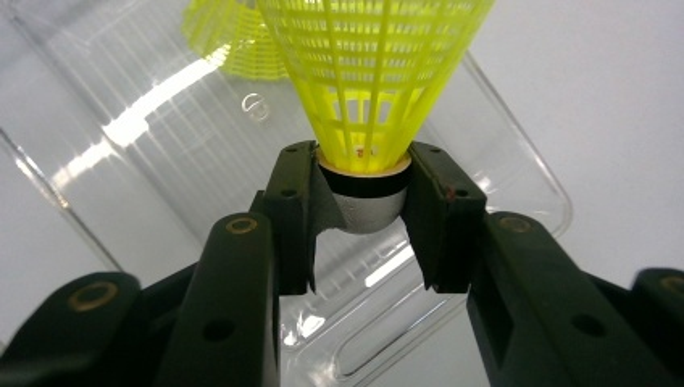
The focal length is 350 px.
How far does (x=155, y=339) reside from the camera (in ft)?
0.202

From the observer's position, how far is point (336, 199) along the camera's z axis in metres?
0.101

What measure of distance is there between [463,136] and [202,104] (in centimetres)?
15.5

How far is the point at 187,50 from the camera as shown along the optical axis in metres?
0.195

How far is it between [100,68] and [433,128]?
192 millimetres

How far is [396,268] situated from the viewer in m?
0.214

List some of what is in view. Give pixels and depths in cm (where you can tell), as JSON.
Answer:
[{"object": "yellow shuttlecock", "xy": [367, 89], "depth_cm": 8.2}, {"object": "clear plastic box", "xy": [499, 152]}]

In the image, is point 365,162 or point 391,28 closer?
point 391,28

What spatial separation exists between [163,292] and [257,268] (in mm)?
21

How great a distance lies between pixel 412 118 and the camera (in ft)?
0.294

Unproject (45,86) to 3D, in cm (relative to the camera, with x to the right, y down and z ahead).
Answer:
(-16.3, -5.9, 19.1)

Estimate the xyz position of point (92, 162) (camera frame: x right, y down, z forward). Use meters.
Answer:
(-0.140, -0.018, 0.195)

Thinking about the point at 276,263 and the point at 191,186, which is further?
the point at 191,186

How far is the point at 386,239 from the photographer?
0.212 meters

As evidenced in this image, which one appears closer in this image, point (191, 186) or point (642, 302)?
point (642, 302)

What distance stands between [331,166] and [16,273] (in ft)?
0.686

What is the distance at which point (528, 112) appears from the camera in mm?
216

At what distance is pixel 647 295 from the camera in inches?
2.40
